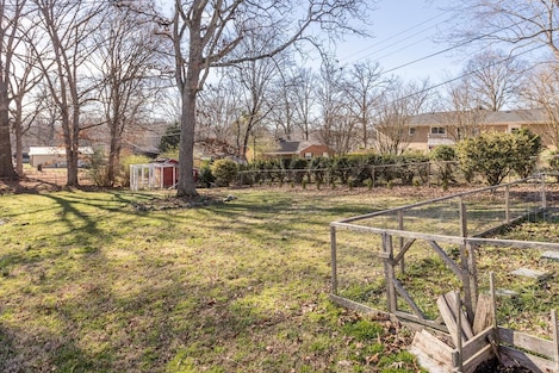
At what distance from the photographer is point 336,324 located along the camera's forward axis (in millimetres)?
3478

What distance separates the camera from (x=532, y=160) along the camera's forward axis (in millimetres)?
11684

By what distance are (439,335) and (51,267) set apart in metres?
5.17

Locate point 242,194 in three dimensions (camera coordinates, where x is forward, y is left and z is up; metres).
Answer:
(15.85, 1.55, -0.33)

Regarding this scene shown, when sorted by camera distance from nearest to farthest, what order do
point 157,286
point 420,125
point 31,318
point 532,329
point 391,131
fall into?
point 532,329 < point 31,318 < point 157,286 < point 391,131 < point 420,125

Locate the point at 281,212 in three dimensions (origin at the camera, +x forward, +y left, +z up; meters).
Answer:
(10.24, -0.08, -0.71)

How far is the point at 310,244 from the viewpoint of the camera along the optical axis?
6.46 meters

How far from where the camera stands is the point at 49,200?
44.8 ft

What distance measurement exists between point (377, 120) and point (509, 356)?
30.4m

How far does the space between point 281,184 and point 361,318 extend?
52.0 feet

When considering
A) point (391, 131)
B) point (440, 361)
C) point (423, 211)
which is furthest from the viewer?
point (391, 131)

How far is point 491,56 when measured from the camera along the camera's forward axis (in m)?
16.7

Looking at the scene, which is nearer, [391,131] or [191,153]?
[191,153]

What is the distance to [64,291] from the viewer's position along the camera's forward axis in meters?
4.54

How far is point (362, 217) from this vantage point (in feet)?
13.5

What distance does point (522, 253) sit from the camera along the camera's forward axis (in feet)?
17.7

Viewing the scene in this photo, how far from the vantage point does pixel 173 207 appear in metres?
11.6

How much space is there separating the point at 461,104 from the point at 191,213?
2400 centimetres

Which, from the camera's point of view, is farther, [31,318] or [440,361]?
[31,318]

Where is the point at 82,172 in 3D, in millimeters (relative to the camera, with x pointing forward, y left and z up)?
(28396, 14758, 1118)

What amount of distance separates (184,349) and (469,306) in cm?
231

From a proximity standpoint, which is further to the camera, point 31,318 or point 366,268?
point 366,268

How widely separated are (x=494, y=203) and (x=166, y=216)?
8.44m
